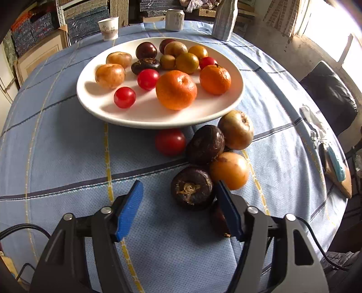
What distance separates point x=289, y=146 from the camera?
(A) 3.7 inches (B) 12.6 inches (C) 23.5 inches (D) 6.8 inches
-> D
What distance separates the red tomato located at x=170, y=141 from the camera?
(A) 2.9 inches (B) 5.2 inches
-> B
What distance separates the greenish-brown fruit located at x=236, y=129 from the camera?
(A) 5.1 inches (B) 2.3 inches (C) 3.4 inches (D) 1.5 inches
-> A
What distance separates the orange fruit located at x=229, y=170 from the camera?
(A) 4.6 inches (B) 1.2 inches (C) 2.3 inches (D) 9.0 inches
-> A
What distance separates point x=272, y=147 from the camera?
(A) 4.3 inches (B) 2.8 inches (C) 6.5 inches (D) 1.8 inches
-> C
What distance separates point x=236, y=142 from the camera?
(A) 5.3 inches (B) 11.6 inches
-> A
